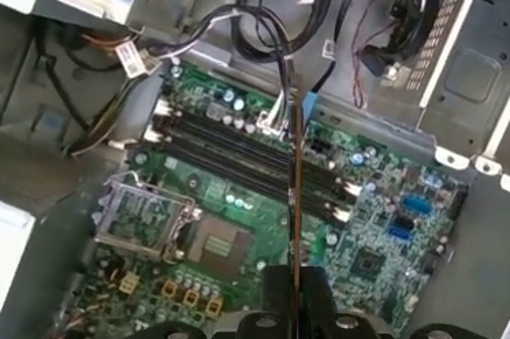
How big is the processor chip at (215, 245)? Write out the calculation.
True span ≈ 4.1 cm
Opposite edges: (194, 237), (243, 257)
Apparent span = sqrt((243 - 194)^2 + (257 - 237)^2) = 53 px
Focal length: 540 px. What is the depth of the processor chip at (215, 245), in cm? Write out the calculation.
Depth = focal length * true span / apparent span = 540 * 4.1 / 53 = 41.8 cm
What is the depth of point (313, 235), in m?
0.41
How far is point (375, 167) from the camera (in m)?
0.41
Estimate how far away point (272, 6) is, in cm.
39.4
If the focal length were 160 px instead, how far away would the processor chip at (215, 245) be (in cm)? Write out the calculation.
Depth = focal length * true span / apparent span = 160 * 4.1 / 53 = 12.4 cm
